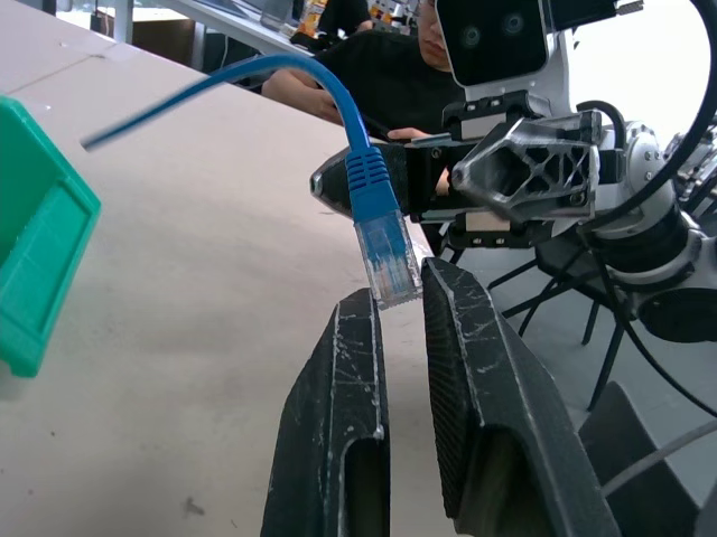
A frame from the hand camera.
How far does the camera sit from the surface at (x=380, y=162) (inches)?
It's roughly 4.4 inches from the lens.
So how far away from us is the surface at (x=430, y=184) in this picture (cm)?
20.5 centimeters.
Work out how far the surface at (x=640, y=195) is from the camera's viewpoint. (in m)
0.235 meters.
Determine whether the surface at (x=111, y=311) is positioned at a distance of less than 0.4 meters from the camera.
Yep.
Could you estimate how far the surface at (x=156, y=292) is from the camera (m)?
0.245 meters.
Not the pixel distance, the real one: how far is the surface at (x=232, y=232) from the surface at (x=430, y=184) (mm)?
Somewhere around 173 millimeters.
